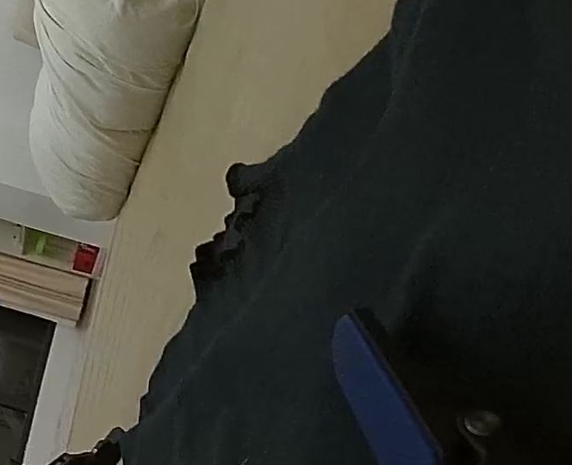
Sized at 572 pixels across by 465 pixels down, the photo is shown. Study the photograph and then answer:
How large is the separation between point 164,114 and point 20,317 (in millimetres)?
2075

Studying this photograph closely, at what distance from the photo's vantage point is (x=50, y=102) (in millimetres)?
1205

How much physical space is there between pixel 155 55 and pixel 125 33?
8.1 cm

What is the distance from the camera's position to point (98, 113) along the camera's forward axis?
1.14 metres

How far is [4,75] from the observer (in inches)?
78.31

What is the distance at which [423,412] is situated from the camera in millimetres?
85

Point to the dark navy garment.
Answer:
[507,229]

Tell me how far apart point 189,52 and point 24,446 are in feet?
7.75

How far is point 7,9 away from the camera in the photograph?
1.75 meters

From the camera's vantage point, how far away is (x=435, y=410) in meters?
0.09

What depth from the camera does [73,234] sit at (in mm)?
2352

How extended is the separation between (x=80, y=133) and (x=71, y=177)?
0.19 metres

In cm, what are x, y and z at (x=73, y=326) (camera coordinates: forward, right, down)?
(267.4, -112.0, 53.0)

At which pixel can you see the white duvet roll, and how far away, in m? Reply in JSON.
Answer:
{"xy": [111, 57], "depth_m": 1.027}

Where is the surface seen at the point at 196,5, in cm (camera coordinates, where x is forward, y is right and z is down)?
(101.9, -17.3, -46.9)

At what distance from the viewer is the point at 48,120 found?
1241mm
